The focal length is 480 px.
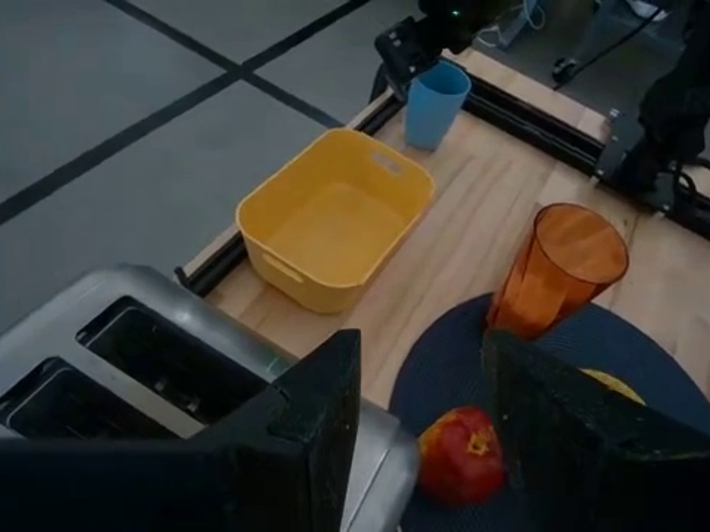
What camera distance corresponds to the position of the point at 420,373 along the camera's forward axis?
48.2cm

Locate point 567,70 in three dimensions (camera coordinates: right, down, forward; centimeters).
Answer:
(115.2, -106.3, 251.9)

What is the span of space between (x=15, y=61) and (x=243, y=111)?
895mm

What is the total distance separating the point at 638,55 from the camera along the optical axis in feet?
9.224

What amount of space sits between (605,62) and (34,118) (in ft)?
9.297

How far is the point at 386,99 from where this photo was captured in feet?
2.376

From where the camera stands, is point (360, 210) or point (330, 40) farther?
point (330, 40)

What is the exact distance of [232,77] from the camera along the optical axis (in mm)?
2119

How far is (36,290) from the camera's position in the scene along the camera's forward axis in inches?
55.38

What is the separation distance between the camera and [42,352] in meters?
0.250

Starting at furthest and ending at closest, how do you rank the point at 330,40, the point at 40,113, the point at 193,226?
1. the point at 330,40
2. the point at 40,113
3. the point at 193,226

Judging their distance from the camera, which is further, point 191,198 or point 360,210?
point 191,198

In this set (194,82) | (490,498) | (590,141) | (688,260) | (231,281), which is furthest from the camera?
(194,82)

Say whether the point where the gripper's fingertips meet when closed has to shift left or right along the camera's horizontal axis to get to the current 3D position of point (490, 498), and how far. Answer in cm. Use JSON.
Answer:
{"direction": "right", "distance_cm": 10.4}

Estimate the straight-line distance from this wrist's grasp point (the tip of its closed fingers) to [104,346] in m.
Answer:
0.216

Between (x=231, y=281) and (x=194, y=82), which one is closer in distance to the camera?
(x=231, y=281)

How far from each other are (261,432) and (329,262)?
19.03 inches

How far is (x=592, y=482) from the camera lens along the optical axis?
0.061 metres

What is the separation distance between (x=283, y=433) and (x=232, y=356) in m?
0.220

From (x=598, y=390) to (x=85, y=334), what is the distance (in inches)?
10.36

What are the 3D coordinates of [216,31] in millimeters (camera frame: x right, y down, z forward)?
(-646, -1103, 2301)

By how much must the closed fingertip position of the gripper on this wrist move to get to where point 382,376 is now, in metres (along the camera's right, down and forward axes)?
(0.010, 0.090, 0.368)

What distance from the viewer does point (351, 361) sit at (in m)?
0.086

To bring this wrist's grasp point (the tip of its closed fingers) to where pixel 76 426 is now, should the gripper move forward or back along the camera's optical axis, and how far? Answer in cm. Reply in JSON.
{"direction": "forward", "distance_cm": 12.9}

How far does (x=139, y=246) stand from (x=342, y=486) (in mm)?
1606

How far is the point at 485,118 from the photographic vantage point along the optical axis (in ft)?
2.507

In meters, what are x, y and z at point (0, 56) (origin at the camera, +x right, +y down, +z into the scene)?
(-1.386, -0.821, 1.971)
